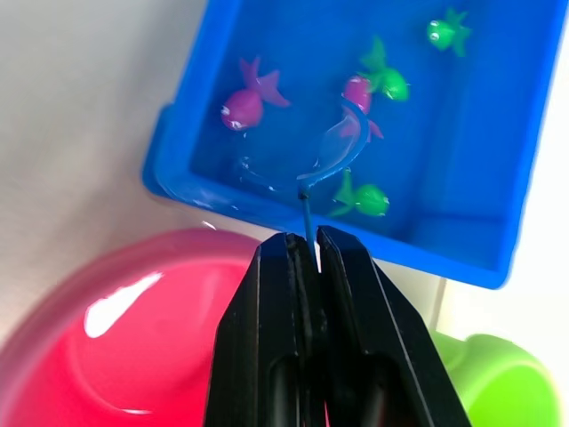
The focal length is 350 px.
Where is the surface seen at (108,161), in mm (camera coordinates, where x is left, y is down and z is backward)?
(88, -24, -173)

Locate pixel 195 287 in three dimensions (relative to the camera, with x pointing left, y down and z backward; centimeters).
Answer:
(4.8, 4.1, -18.5)

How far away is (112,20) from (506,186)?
0.229 meters

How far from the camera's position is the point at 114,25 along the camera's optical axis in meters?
0.174

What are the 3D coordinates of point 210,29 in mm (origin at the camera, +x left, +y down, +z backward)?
(29, -71, -136)

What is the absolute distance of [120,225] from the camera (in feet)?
0.571

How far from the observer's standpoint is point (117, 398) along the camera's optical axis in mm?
177

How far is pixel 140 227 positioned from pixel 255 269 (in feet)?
0.412

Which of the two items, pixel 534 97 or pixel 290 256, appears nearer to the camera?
pixel 290 256

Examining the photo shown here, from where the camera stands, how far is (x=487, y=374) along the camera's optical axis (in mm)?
175

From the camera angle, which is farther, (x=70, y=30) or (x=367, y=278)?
(x=70, y=30)

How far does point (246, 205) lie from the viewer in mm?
137

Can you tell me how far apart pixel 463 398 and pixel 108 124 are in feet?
0.737

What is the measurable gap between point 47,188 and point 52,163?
0.012 metres

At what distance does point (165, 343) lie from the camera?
184 mm

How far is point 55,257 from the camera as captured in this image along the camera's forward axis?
0.539 feet

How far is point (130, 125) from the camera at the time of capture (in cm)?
17.6

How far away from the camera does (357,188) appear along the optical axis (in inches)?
8.34

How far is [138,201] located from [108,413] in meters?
0.108

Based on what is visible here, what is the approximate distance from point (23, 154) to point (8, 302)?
0.068 m
